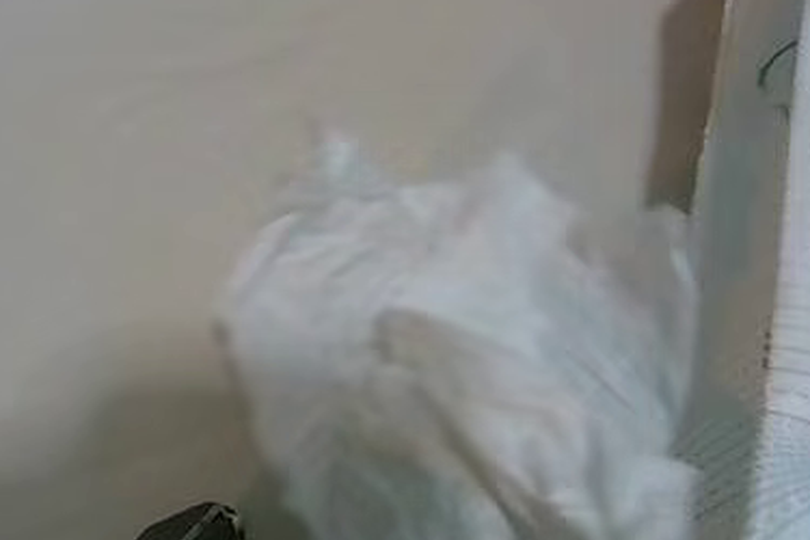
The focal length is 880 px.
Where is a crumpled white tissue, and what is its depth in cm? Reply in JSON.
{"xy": [450, 493], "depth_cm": 8.9}
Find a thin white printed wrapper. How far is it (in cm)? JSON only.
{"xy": [774, 428], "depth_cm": 8.7}
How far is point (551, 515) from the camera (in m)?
0.084
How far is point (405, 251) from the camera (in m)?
0.107
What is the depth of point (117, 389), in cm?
11.7
